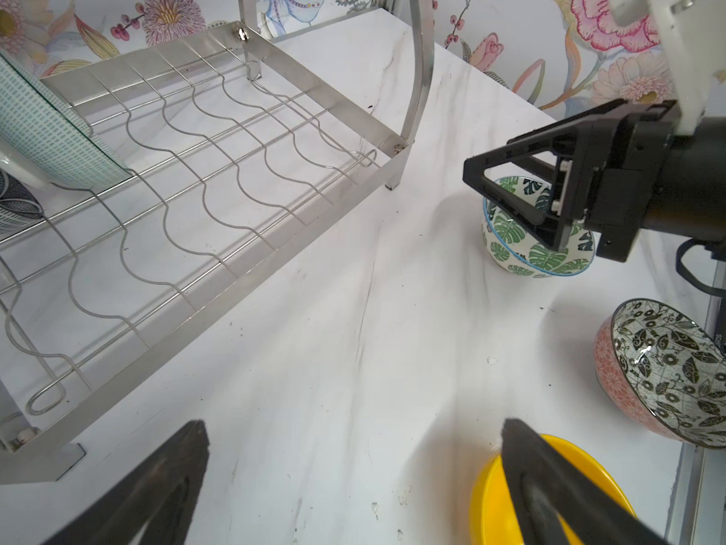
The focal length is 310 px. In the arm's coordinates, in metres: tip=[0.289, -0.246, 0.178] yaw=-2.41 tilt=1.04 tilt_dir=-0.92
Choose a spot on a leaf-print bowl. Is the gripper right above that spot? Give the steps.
Leaf-print bowl: pixel (664, 369)
Where the gripper would land: (322, 461)
Offset right in the image ≈ 0.335 m
Offset up in the image ≈ 0.071 m
Image right, in the arm's axes = (cos(yaw), sin(yaw)) = (cos(-2.41), sin(-2.41)) = (-0.744, -0.668)
Image up, in the arm's axes = (-sin(yaw), cos(yaw)) = (0.668, -0.744)
Move = offset right × image right + offset up × image up = 0.335 × (-0.744, -0.668) + 0.071 × (0.668, -0.744) = (-0.202, -0.277) m
Target = tip + move = (0.289, -0.246) + (-0.202, -0.277) = (0.087, -0.523) m
Distance to move = √((-0.202)² + (-0.277)²) = 0.343 m
Lined up (within 0.02 m)? 0.343 ≥ 0.02, so no
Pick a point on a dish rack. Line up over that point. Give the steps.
Dish rack: pixel (61, 309)
Where the gripper would land: (322, 461)
Offset right in the image ≈ -0.223 m
Offset up in the image ≈ 0.102 m
Image right, in the arm's axes = (cos(yaw), sin(yaw)) = (cos(-2.41), sin(-2.41)) = (-0.744, -0.668)
Image up, in the arm's axes = (-sin(yaw), cos(yaw)) = (0.668, -0.744)
Move = offset right × image right + offset up × image up = -0.223 × (-0.744, -0.668) + 0.102 × (0.668, -0.744) = (0.234, 0.073) m
Target = tip + move = (0.289, -0.246) + (0.234, 0.073) = (0.523, -0.173) m
Distance to move = √(0.234² + 0.073²) = 0.245 m
Lined up before the move (within 0.02 m)? 0.245 ≥ 0.02, so no
